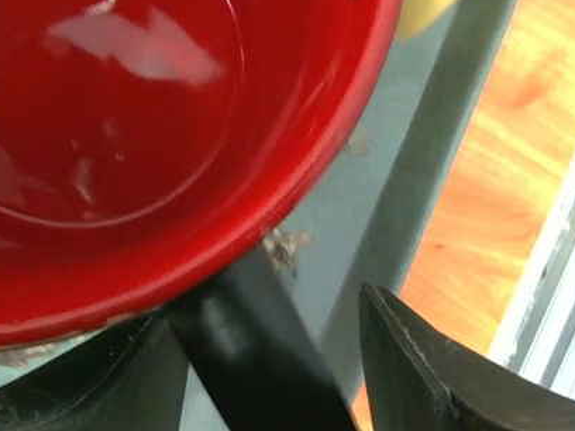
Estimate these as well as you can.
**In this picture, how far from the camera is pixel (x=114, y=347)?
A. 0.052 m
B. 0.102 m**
B.

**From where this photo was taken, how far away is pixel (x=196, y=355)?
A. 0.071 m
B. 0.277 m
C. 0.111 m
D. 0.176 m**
C.

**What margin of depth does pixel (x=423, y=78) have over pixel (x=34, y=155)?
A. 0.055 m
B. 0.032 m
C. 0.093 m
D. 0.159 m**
A.

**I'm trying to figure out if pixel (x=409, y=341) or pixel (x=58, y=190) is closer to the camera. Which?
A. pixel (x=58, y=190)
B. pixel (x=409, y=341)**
B.

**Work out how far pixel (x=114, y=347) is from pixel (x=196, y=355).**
0.016 m

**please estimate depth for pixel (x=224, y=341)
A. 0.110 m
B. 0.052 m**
A.

